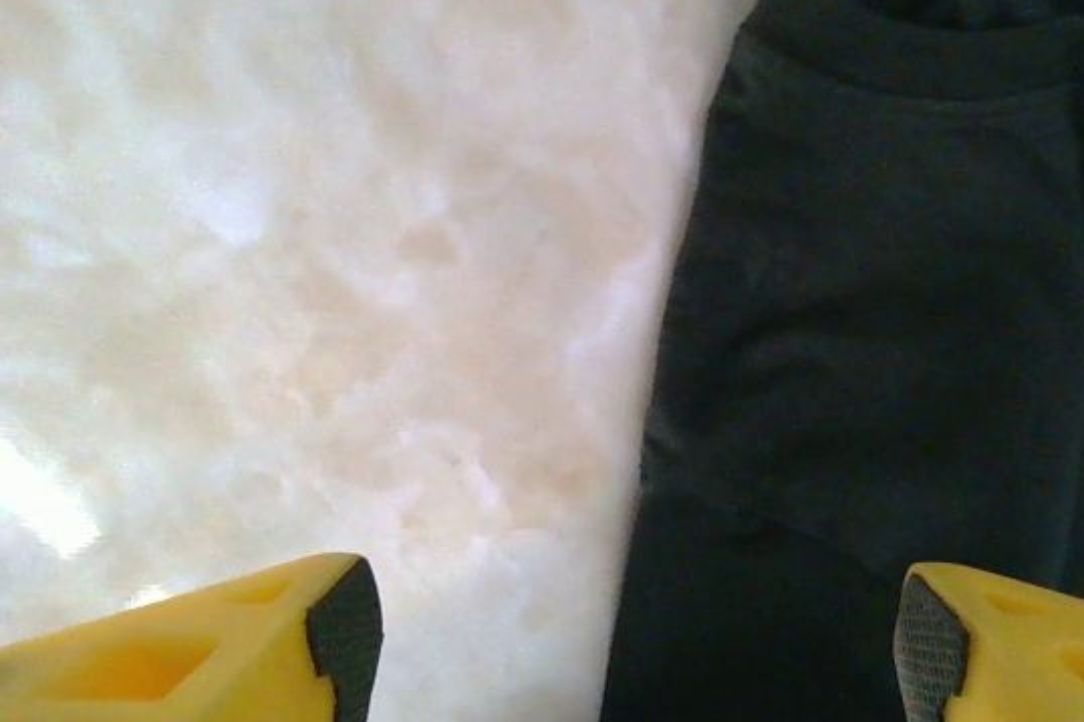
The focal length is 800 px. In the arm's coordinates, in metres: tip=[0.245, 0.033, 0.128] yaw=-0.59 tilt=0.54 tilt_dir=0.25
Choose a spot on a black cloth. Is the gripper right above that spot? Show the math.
Black cloth: at (978, 321)
Where the gripper would land: (468, 416)
Gap right in the picture ≈ 0.135 m
Gap up in the picture ≈ 0.023 m
Picture right, in the arm's axes = (cos(yaw), sin(yaw)) = (cos(-0.59), sin(-0.59)) = (0.831, -0.556)
Picture up, in the arm's axes = (-sin(yaw), cos(yaw)) = (0.556, 0.831)
Move = gap right · picture right + gap up · picture up = 0.135 · (0.831, -0.556) + 0.023 · (0.556, 0.831) = (0.125, -0.056) m
New position = tip + move = (0.245, 0.033) + (0.125, -0.056) = (0.370, -0.023) m
Length of the move = √(0.125² + (-0.056)²) = 0.137 m
Lined up (within 0.02 m)? 0.137 ≥ 0.02, so no
